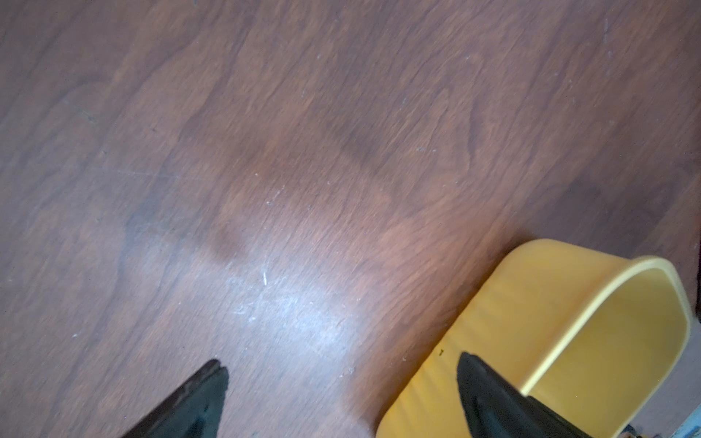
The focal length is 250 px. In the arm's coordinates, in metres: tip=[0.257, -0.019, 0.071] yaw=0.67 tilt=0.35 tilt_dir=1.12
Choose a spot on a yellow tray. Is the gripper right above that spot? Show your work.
Yellow tray: at (575, 320)
Spot straight below the gripper: (316, 280)
Gap right in the picture ~ 0.125 m
Gap up in the picture ~ -0.010 m
Picture right, in the arm's axes = (cos(yaw), sin(yaw)) = (cos(0.67), sin(0.67)) = (0.784, 0.621)
Picture up, in the arm's axes = (-sin(yaw), cos(yaw)) = (-0.621, 0.784)
Move = gap right * picture right + gap up * picture up = 0.125 * (0.784, 0.621) + (-0.010) * (-0.621, 0.784) = (0.104, 0.070) m
Goal = tip + move = (0.257, -0.019) + (0.104, 0.070) = (0.361, 0.051) m
Distance to move = sqrt(0.104**2 + 0.070**2) = 0.125 m
Lined up (within 0.02 m)? 0.125 >= 0.02, so no
